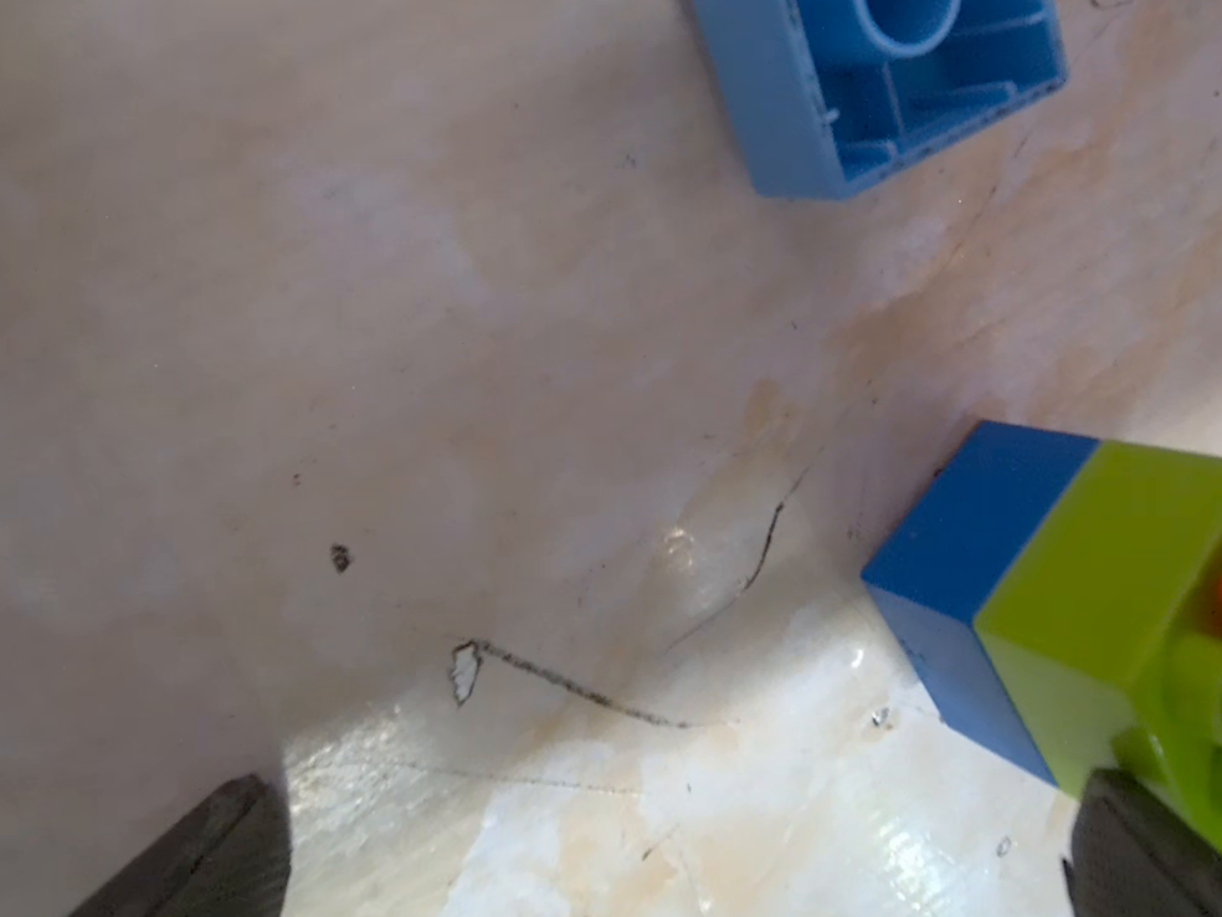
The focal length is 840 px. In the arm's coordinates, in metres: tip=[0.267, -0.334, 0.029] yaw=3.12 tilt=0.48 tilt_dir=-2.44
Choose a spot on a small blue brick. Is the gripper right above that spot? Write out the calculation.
Small blue brick: pixel (940, 565)
Going straight down, the gripper lands at: (613, 732)
Gap right in the image ≈ 0.042 m
Gap up in the image ≈ 0.021 m
Image right, in the arm's axes = (cos(yaw), sin(yaw)) = (cos(3.12), sin(3.12)) = (-1.000, 0.022)
Image up, in the arm's axes = (-sin(yaw), cos(yaw)) = (-0.022, -1.000)
Move = gap right * image right + gap up * image up = 0.042 * (-1.000, 0.022) + 0.021 * (-0.022, -1.000) = (-0.042, -0.020) m
Target = tip + move = (0.267, -0.334) + (-0.042, -0.020) = (0.225, -0.354) m
Length of the move = sqrt((-0.042)^2 + (-0.020)^2) = 0.047 m
Lined up (within 0.02 m)? 0.047 >= 0.02, so no
